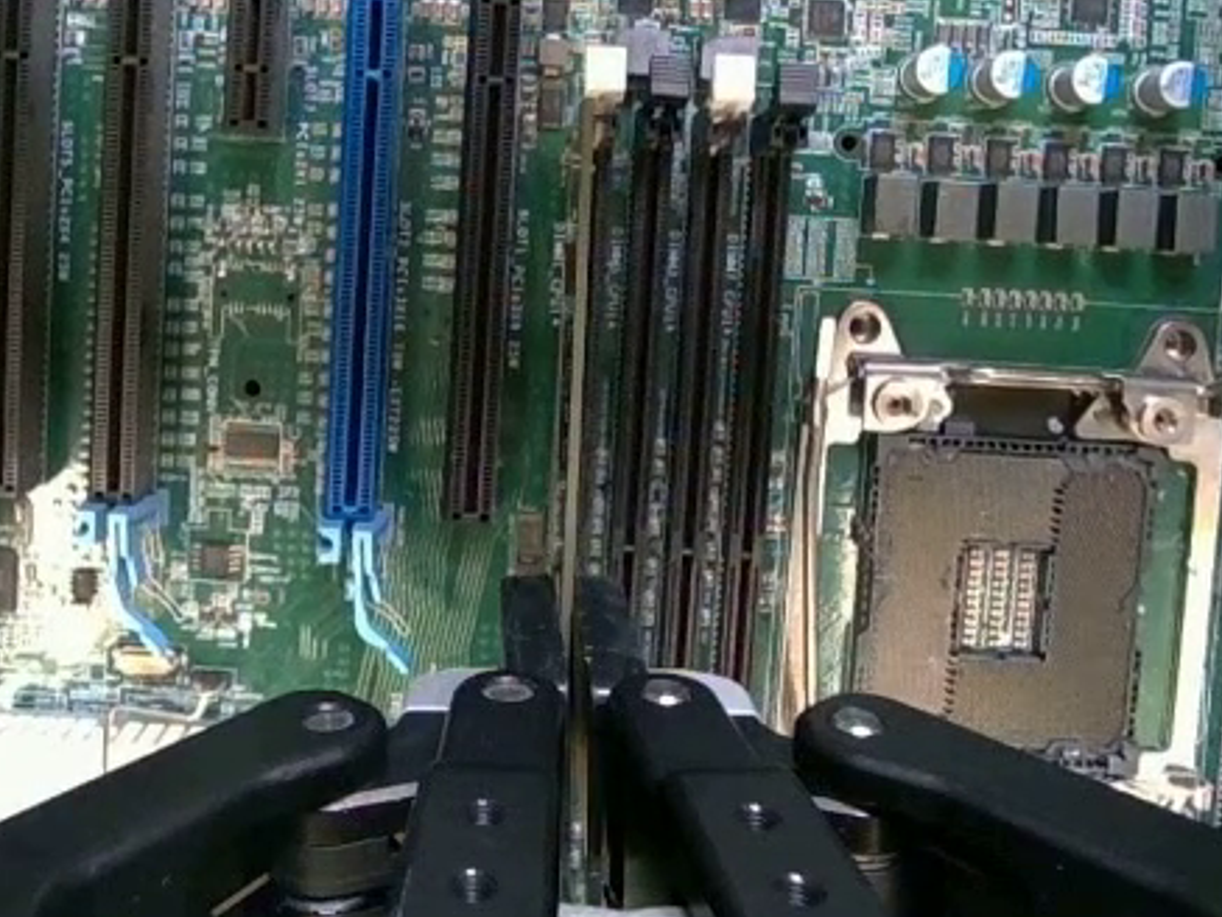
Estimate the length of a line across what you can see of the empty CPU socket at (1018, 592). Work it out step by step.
True span ≈ 4.9 cm
Opposite edges: (864, 578), (1137, 603)
Apparent span = √((1137 − 864)² + (603 − 578)²) = 274 px
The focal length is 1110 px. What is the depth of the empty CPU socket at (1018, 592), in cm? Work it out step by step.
Distance from the camera = focal length × true span ÷ apparent span = 1110 × 4.9 ÷ 274 = 19.9 cm
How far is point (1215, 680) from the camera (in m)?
0.196
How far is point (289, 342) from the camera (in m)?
0.193
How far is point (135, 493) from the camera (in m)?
0.185
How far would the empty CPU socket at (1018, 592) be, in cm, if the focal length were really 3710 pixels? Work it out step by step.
Distance from the camera = focal length × true span ÷ apparent span = 3710 × 4.9 ÷ 274 = 66.3 cm
